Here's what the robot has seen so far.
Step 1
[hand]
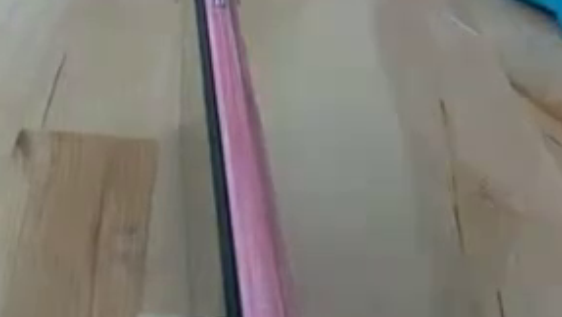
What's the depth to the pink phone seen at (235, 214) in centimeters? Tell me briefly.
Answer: Close to 9.4 centimeters.
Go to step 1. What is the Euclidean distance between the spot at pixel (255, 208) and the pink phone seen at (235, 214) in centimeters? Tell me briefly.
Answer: About 0.3 centimeters, straight-line.
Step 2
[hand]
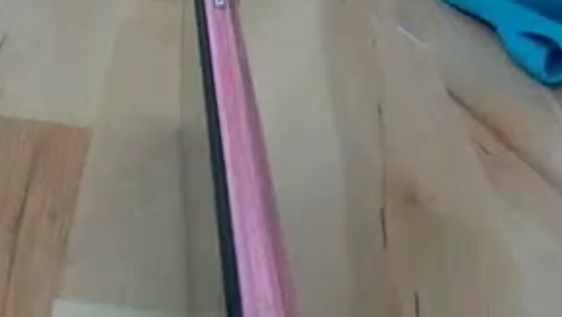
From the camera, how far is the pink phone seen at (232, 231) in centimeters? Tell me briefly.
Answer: Maybe 9.1 centimeters.
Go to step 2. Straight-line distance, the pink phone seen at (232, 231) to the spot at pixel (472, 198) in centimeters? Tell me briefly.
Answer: approx 15.8 centimeters
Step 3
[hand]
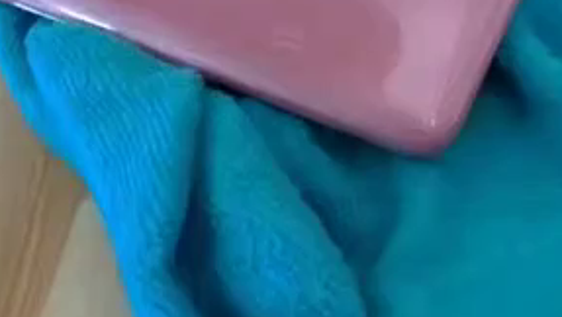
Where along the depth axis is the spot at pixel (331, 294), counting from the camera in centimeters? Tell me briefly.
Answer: Close to 12.2 centimeters.
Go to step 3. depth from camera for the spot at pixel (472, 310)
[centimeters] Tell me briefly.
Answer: The spot at pixel (472, 310) sits about 12.7 centimeters away.
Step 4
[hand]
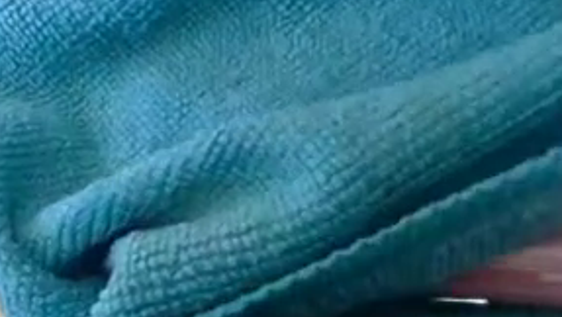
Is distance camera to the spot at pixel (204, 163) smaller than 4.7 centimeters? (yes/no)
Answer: No
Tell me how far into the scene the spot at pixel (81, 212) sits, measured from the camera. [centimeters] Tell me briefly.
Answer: Roughly 9.8 centimeters from the viewpoint.
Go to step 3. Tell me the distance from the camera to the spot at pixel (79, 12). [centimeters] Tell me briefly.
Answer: I'd say 17.3 centimeters.
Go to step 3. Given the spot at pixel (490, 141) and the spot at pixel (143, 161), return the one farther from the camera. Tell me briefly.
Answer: The spot at pixel (490, 141), it's more distant.
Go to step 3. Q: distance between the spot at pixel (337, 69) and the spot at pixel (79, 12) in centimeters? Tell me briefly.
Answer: Looks like 7.2 centimeters.
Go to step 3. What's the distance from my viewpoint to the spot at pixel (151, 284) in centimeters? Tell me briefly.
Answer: The depth is 12.5 centimeters.
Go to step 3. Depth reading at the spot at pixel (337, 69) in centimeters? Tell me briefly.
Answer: Approximately 15.8 centimeters.
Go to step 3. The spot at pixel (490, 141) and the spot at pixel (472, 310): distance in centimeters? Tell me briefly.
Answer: Somewhere around 4.9 centimeters.
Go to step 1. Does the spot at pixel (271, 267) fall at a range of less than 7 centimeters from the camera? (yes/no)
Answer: No
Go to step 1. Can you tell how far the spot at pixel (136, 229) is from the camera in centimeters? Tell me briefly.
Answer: The camera is 18.2 centimeters from the spot at pixel (136, 229).
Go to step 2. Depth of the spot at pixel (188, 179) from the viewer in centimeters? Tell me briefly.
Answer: 20.2 centimeters from the camera.
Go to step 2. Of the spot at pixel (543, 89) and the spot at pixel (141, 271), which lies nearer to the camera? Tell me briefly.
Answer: The nearer one is the spot at pixel (141, 271).
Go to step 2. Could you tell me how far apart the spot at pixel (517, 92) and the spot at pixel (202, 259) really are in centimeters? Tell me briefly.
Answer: Just about 18.3 centimeters.
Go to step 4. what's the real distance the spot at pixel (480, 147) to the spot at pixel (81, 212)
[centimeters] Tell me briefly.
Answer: Around 6.1 centimeters, point to point.
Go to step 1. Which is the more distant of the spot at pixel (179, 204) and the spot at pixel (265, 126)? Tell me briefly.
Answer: Looks like the spot at pixel (265, 126).
